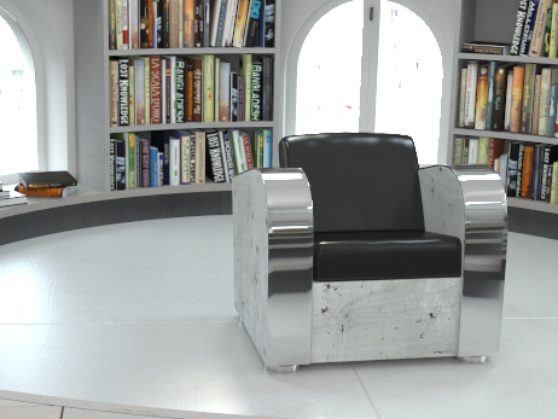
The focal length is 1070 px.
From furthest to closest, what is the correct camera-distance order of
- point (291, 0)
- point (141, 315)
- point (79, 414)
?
point (291, 0)
point (141, 315)
point (79, 414)

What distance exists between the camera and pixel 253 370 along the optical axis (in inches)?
142

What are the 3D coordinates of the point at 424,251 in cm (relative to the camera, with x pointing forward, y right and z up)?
(359, 48, -14)

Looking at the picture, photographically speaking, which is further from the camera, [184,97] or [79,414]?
[184,97]

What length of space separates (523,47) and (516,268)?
3.95 feet

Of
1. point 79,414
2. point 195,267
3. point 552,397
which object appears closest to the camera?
point 79,414

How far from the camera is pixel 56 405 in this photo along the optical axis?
1547mm

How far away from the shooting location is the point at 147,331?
3.94 metres

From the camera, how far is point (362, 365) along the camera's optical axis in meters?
3.67

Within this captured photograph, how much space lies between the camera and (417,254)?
11.8 ft

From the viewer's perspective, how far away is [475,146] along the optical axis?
5.66 m

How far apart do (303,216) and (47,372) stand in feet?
3.26

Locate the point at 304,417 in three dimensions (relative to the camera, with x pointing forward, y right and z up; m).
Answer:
(3.23, 0.08, -0.63)

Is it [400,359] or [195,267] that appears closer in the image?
[400,359]

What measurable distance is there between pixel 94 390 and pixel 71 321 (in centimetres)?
69

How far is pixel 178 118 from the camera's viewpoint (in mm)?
5665

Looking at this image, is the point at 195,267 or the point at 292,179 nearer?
the point at 292,179

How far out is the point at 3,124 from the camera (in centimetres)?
2548

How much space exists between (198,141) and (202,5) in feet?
2.36

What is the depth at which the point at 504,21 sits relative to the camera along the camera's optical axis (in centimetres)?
575

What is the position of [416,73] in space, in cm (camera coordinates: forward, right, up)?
(3115, 394, 393)

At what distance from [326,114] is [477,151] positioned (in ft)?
82.7

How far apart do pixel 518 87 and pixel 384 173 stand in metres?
1.74
